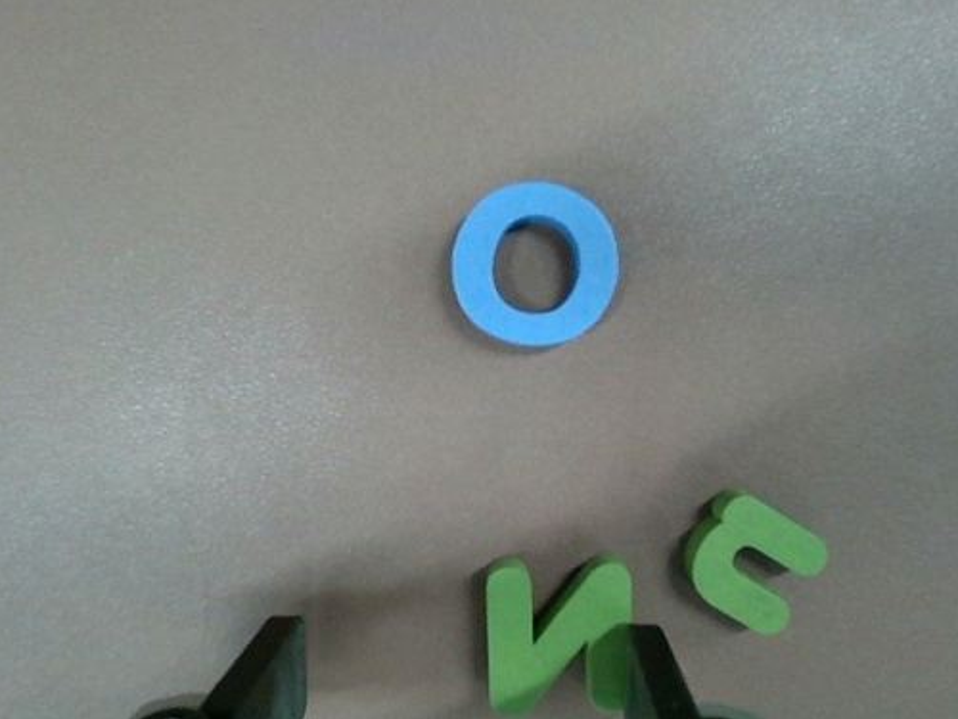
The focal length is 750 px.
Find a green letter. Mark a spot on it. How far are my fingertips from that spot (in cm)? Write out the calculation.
Where the fingertips would meet: at (463, 672), depth ≈ 16.4 cm
Green letter: at (527, 662), depth ≈ 15.2 cm
Ahead = object depth − fingertip depth = 15.2 − 16.4 = -1.2 cm
Right of the fingertips ≈ 1.4 cm
Down from the fingertips ≈ -0.7 cm
Total distance = √(ahead² + right² + down²) = √((-1.2)² + 1.4² + (-0.7)²) = 2.0 cm
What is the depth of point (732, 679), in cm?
16.2
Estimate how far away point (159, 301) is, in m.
0.15
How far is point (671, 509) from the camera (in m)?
0.16
